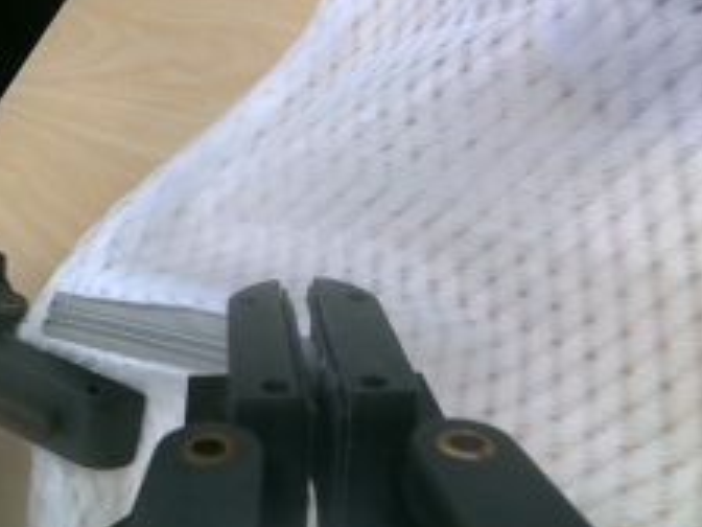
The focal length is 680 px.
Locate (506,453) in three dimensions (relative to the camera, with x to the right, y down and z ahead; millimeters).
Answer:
(15, 19, 69)

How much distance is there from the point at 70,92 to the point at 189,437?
34.1 cm

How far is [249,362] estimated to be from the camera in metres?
0.08

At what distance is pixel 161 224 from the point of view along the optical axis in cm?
14.4

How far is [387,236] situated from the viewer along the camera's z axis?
141 millimetres

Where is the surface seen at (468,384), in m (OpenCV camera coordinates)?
(0.020, 0.021, 0.125)

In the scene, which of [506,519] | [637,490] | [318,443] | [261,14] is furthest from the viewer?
[261,14]

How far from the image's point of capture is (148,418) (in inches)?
4.62

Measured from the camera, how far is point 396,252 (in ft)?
0.46

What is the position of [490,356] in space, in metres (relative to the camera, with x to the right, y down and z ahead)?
(0.024, 0.016, 0.125)

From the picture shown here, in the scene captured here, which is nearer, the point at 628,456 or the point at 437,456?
the point at 437,456

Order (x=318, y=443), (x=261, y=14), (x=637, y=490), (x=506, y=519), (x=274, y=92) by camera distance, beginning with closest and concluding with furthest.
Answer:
(x=506, y=519), (x=318, y=443), (x=637, y=490), (x=274, y=92), (x=261, y=14)

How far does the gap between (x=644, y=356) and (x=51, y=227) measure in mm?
259

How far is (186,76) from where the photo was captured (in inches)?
11.52

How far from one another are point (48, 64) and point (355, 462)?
15.70 inches

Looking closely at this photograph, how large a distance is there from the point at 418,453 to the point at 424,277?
0.07m

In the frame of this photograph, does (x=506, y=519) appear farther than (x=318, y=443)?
No

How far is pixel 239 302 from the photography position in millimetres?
92

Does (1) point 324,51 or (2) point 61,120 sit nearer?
(1) point 324,51

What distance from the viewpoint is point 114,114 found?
0.32 m

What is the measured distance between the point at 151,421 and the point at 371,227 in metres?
0.06

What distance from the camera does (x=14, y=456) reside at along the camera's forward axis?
24.4 centimetres

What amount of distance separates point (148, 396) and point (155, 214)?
47mm
